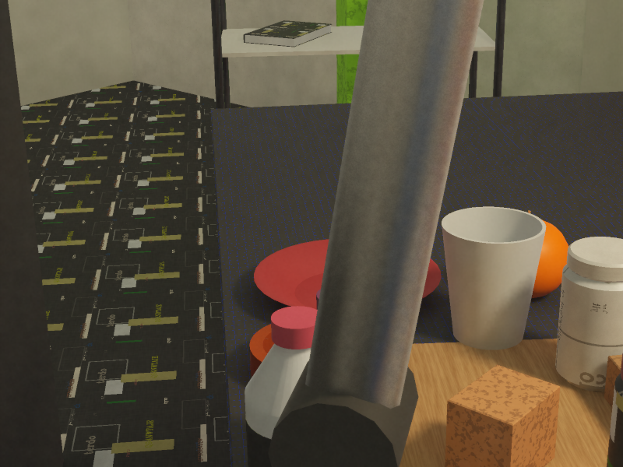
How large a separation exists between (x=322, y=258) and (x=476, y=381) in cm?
35.6

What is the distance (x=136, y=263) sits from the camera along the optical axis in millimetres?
2732

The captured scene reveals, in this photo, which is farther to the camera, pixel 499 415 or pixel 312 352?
pixel 499 415

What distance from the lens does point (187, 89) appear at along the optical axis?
4.448 meters

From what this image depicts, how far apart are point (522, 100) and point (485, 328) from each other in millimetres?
877

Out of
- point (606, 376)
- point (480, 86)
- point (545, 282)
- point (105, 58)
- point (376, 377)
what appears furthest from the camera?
point (105, 58)

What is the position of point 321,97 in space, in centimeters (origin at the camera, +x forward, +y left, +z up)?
(392.7, -3.6, 50.8)

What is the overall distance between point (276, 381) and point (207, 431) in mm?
1413

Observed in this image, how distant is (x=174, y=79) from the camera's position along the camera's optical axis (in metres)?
4.485

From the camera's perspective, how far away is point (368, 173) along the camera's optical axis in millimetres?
432

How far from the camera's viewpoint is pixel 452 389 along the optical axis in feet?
2.746

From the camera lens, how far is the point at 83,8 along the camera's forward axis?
4.403 metres

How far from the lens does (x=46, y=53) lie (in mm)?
4321

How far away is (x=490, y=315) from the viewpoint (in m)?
0.881

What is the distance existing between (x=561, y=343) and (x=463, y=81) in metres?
0.457

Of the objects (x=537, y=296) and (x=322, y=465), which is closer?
(x=322, y=465)

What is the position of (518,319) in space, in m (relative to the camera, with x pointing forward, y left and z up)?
(0.891, -0.176, -0.073)
